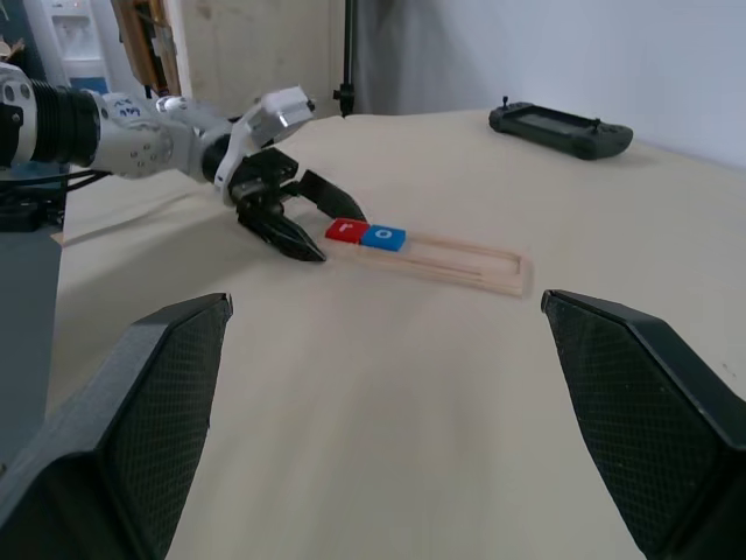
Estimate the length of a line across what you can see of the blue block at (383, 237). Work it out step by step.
Real span ≈ 3.4 cm
Opposite edges: (365, 234), (404, 241)
Span in pixels = sqrt((404 - 365)^2 + (241 - 234)^2) = 40 px
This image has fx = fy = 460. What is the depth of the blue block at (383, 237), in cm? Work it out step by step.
Distance = focal length * real span / span in pixels = 460 * 3.4 / 40 = 39.1 cm
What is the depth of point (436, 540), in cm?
18.8
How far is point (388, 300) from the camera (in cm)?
33.5
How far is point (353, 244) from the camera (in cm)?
39.9
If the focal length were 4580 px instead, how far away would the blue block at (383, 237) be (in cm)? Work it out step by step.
Distance = focal length * real span / span in pixels = 4580 * 3.4 / 40 = 389.3 cm
